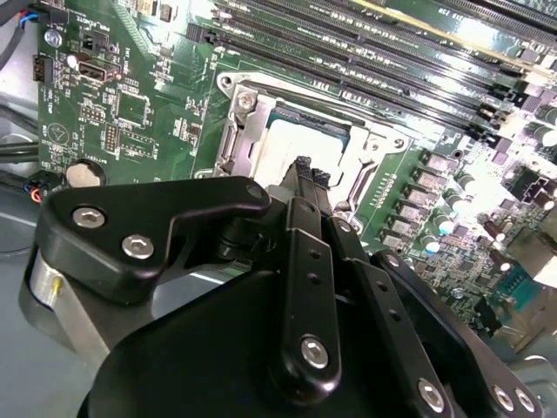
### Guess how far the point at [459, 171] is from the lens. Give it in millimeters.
About 185 mm.

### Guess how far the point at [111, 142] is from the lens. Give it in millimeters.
About 193 mm.

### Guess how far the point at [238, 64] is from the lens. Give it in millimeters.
About 168 mm.

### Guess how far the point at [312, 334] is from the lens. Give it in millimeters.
About 65 mm.

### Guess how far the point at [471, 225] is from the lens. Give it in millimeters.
About 199 mm.

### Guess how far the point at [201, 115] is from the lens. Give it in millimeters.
About 182 mm.

